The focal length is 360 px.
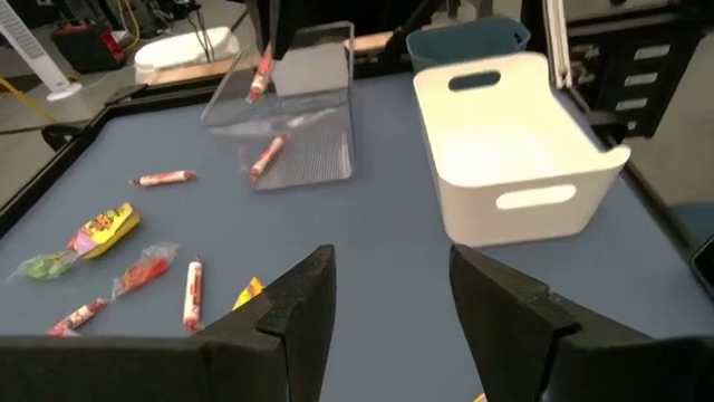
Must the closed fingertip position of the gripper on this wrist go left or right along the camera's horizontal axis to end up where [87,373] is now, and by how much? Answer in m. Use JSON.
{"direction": "left", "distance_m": 0.037}

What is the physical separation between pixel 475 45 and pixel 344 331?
461 mm

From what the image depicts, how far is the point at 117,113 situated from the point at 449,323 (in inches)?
26.84

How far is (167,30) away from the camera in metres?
4.216

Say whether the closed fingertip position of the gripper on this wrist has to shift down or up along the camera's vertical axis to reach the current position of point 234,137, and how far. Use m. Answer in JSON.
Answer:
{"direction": "up", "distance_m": 0.085}

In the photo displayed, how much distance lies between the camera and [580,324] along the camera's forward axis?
0.198 ft

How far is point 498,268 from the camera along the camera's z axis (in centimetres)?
8.6

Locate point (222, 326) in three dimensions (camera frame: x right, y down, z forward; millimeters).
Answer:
(-23, 21, 61)

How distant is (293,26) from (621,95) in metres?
0.540

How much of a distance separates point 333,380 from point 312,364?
8.04 inches

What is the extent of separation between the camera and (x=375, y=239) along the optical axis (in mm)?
347

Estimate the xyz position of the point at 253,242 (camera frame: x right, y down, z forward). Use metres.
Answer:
(-0.109, 0.039, 0.370)

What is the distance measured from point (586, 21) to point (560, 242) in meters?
0.444

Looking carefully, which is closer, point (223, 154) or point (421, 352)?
point (421, 352)

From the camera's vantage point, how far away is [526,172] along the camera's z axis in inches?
14.50

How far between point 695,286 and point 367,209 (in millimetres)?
270

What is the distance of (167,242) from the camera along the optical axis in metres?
0.386

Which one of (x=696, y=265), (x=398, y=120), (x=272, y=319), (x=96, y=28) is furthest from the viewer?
(x=96, y=28)

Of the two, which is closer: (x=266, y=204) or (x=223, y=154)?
(x=266, y=204)

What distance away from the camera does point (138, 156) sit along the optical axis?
0.538 meters

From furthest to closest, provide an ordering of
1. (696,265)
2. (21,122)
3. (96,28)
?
1. (96,28)
2. (21,122)
3. (696,265)

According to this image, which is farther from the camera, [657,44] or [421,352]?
[657,44]

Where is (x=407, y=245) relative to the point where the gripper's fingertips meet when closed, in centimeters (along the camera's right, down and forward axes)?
(3.4, 1.8, 22.5)

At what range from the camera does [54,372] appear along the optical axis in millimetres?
36

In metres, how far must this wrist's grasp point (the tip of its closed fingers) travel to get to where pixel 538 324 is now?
0.052

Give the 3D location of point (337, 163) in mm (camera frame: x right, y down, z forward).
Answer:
(-25, -45, 397)

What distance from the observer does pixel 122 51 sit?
3498mm
